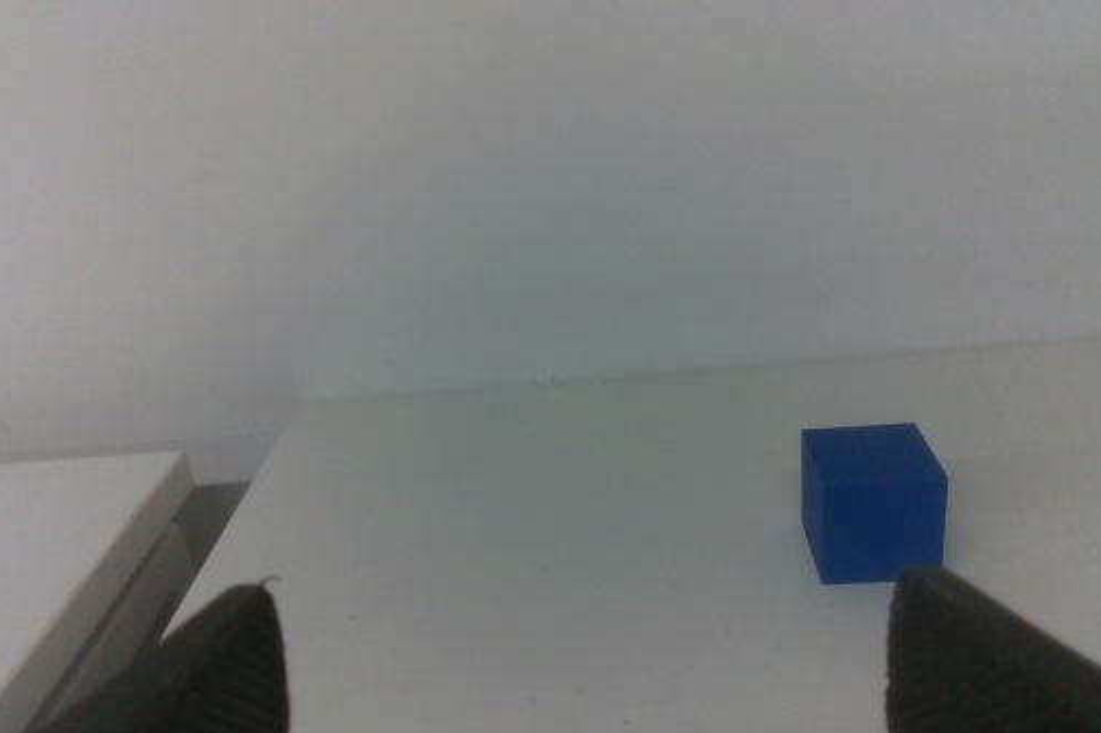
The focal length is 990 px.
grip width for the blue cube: 58 millimetres.
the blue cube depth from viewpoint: 399 millimetres.
